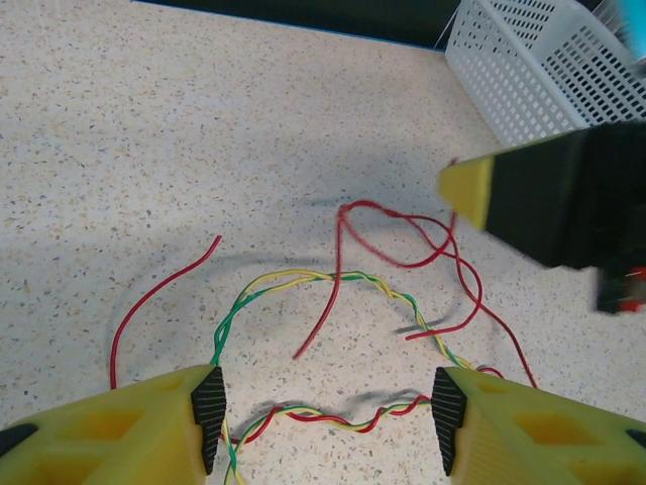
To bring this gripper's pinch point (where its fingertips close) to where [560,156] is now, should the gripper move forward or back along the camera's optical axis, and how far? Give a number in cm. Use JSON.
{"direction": "forward", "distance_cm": 6.4}

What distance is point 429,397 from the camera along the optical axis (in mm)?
284

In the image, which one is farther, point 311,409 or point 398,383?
point 398,383

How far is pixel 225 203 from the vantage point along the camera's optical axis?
314 millimetres

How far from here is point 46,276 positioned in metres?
0.24

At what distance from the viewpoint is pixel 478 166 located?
0.591 feet

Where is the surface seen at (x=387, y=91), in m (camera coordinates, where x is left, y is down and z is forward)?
(-0.079, -0.184, 0.480)

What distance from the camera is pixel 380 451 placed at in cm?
25.6

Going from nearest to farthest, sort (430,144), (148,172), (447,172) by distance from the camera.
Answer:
(447,172) → (148,172) → (430,144)

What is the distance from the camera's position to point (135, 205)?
11.28 inches

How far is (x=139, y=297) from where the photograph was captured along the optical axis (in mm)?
254

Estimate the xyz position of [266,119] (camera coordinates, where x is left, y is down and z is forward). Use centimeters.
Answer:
(5.4, -11.8, 38.0)

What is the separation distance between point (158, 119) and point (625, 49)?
631 mm

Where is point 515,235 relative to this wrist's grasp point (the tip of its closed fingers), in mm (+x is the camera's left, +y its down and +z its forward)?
(-85, -37, 83)

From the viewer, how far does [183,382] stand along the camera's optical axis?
0.262 ft

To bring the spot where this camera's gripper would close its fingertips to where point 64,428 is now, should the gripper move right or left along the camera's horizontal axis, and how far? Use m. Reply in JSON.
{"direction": "left", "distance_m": 0.044}

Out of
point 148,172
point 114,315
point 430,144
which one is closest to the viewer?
point 114,315

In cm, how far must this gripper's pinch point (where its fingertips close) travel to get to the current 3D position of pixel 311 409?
17.6

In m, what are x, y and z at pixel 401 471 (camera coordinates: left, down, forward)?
(-0.051, 0.149, 0.254)

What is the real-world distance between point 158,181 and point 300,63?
0.24 meters

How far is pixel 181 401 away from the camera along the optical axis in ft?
0.24

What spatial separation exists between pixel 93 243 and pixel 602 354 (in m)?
0.45

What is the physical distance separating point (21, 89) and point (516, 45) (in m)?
0.47

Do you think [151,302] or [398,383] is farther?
[398,383]

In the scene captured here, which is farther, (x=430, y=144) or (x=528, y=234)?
(x=430, y=144)

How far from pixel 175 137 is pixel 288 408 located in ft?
0.77

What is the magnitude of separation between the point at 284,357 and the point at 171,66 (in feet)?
0.96
